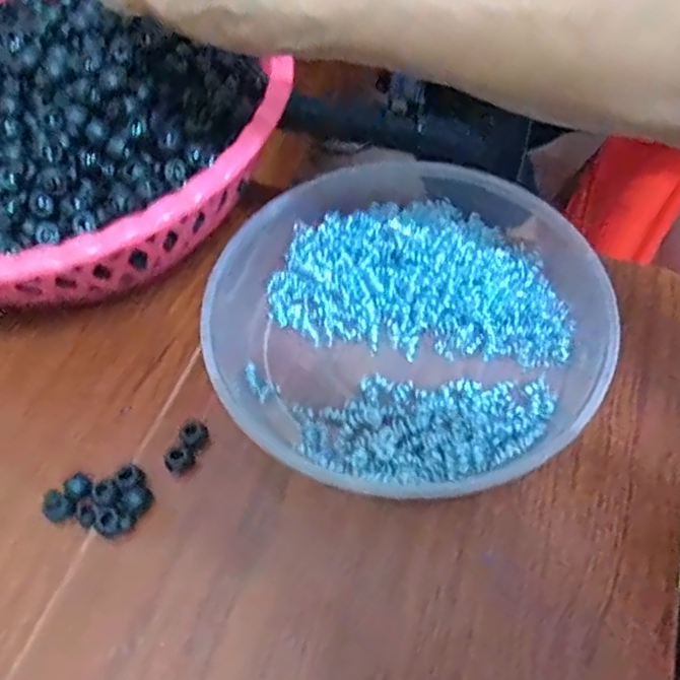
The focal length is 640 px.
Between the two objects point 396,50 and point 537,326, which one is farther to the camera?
point 537,326

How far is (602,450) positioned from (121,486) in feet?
0.849

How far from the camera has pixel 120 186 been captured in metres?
0.356

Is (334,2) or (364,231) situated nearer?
(334,2)

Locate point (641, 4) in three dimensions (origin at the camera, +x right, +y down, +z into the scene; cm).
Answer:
(11.0, -12.2, 23.3)

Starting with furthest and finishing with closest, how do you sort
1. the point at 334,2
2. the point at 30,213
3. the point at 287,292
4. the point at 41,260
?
the point at 287,292, the point at 30,213, the point at 41,260, the point at 334,2

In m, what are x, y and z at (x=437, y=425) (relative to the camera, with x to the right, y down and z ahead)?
(0.053, 0.046, 0.343)

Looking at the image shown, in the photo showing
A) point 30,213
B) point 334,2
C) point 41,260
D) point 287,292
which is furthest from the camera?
point 287,292

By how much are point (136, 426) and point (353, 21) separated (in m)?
0.249

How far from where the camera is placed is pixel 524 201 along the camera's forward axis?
1.322 feet

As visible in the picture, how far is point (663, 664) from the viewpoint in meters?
0.288

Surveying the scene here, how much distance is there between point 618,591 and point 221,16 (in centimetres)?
31.6

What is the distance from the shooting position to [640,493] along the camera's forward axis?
0.332 metres

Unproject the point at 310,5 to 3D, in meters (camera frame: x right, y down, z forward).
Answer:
(-0.012, -0.134, 0.256)

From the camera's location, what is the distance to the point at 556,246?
390 millimetres

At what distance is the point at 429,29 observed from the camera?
25.3cm

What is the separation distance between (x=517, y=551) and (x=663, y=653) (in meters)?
0.075

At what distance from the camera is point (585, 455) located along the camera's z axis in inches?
13.58

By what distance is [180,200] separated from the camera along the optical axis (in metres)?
0.342

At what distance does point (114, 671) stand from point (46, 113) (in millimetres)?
295

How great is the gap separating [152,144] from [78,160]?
4.1 cm

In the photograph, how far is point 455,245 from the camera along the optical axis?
15.23 inches
